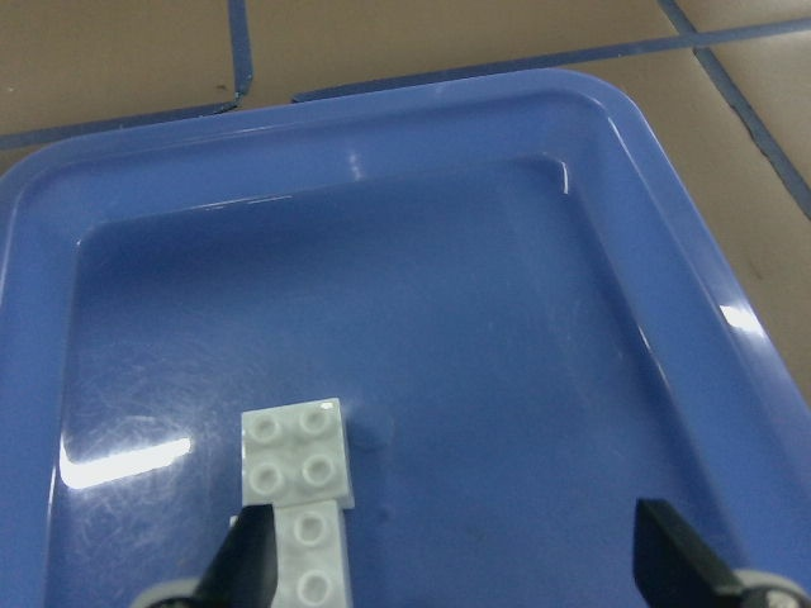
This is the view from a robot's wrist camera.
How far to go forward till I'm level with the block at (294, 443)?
0.029 m from the fingertips.
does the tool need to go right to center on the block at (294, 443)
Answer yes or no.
no
